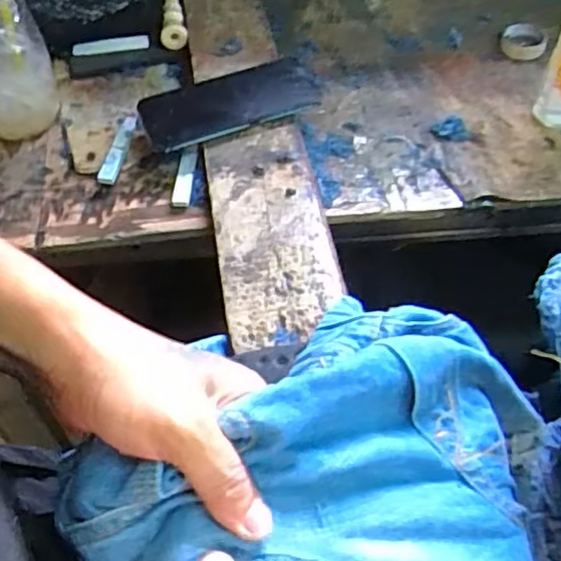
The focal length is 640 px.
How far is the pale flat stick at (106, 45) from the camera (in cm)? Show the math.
Edge pixels: (72, 50), (149, 41)
Real size ≈ 8.9 cm
Apparent size = √((149 − 72)² + (50 − 41)²) = 78 px
Distance from the camera = focal length × real size / apparent size = 640 × 8.9 / 78 = 73.0 cm
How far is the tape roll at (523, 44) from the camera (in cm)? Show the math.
Edge pixels: (499, 42), (547, 42)
Real size ≈ 5.4 cm
Apparent size = 547 − 499 = 48 px
Distance from the camera = focal length × real size / apparent size = 640 × 5.4 / 48 = 72.0 cm
